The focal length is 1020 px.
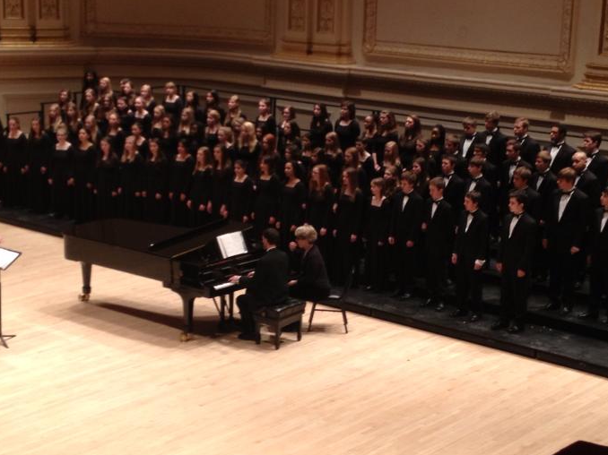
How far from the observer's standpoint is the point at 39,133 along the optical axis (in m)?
14.5

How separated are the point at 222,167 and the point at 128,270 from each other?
2.67m

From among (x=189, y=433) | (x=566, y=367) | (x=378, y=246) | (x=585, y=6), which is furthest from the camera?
(x=585, y=6)

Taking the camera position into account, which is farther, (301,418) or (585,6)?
(585,6)

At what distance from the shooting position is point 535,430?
7918 mm

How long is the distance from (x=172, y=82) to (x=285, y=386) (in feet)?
30.2

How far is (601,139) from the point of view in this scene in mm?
11539

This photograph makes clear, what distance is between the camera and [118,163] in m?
13.5

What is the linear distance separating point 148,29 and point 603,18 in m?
8.76

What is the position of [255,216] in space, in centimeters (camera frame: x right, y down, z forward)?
(-57, -13, 1178)

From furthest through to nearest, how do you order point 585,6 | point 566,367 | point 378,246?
1. point 585,6
2. point 378,246
3. point 566,367

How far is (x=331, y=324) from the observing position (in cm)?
1045

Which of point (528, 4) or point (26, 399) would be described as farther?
point (528, 4)

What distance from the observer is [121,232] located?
10471mm

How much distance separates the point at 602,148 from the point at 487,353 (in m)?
4.14

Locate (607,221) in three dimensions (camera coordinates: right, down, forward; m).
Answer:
(2.86, -0.05, 9.55)

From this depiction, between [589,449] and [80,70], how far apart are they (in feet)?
56.9

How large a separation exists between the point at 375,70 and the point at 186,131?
3.40 meters

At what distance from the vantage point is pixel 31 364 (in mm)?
9151

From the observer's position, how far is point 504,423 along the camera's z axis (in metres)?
8.05

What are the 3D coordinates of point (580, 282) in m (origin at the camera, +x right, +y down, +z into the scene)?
(2.94, 0.59, 10.77)

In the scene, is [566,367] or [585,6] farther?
[585,6]

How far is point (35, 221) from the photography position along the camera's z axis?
1416cm
